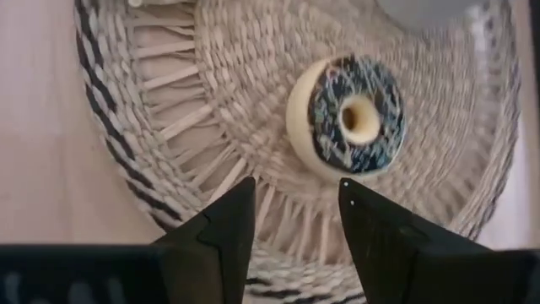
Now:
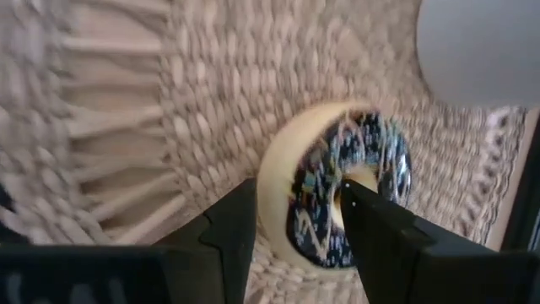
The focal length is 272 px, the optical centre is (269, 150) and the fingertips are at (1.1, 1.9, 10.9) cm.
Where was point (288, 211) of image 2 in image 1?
[312, 140]
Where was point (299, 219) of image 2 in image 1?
[321, 142]
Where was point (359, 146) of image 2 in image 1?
[346, 81]
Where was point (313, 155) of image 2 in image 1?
[315, 98]
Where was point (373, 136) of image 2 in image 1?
[354, 71]
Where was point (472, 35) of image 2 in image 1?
out of view
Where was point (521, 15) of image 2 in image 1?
out of view
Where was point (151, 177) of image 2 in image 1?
[219, 151]
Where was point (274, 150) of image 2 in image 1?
[290, 107]
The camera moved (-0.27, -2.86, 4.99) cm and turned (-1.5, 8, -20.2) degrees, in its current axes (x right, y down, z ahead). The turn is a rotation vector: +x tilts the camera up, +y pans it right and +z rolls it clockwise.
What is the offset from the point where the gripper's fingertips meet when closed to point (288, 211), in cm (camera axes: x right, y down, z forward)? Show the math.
Match in image 1: (312, 140)
Lens distortion: small
Corrected for the turn = (312, 140) rotated by (1.5, -8, 20.2) degrees = (276, 142)
Parallax in y = 142 − 211 = -69 px
Pixels from centre = 142 − 150 = -8 px
Depth = (focal length × move down − pixels from centre × move ahead) / parallax = (272 × (-2.86) − (-8) × 4.99) / (-69) = (-777.92 − (-39.92)) / (-69) = -738 / (-69) = 10.7 cm
Right of the camera = (x − centre x) × depth / focal length = (288 − 269) × 10.7 / 272 = 0.7 cm
Down from the camera = (y − centre y) × depth / focal length = (211 − 150) × 10.7 / 272 = 2.4 cm
From the fingertips = (right, down, depth) − fingertips = (0.7, 2.4, 10.7) − (1.1, 1.9, 10.9) = (-0.4, 0.5, -0.2) cm
Between the fingers? yes
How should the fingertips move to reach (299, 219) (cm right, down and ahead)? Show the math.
Match in image 1: (321, 142)
Lens distortion: small
Corrected for the turn = (321, 142) rotated by (1.5, -8, 20.2) degrees = (284, 147)
Parallax in y = 147 − 219 = -72 px
Pixels from centre = 147 − 150 = -3 px
Depth = (focal length × move down − pixels from centre × move ahead) / parallax = (272 × (-2.86) − (-3) × 4.99) / (-72) = (-777.92 − (-14.97)) / (-72) = -762.95 / (-72) = 10.6 cm
Right of the camera = (x − centre x) × depth / focal length = (299 − 269) × 10.6 / 272 = 1.2 cm
Down from the camera = (y − centre y) × depth / focal length = (219 − 150) × 10.6 / 272 = 2.7 cm
From the fingertips = (right, down, depth) − fingertips = (1.2, 2.7, 10.6) − (1.1, 1.9, 10.9) = (0.1, 0.8, -0.3) cm
Between the fingers? yes
